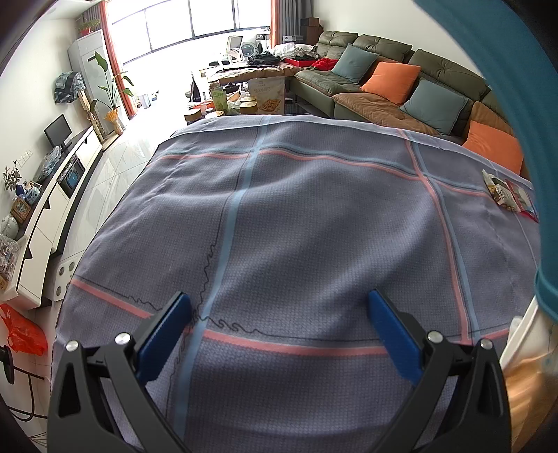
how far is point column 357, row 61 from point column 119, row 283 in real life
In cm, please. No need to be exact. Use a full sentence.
Going straight from point column 119, row 283 to point column 357, row 61 covers 218 cm.
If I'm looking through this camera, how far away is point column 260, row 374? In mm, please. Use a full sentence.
Measured from the camera, point column 260, row 374 is 83 mm away.
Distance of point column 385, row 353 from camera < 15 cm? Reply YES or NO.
YES
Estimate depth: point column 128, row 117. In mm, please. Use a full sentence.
The range from the camera to point column 128, row 117 is 2348 mm.
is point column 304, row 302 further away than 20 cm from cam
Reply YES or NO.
NO
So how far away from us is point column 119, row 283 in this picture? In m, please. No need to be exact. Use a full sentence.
In this image, the depth of point column 119, row 283 is roughly 0.11 m.
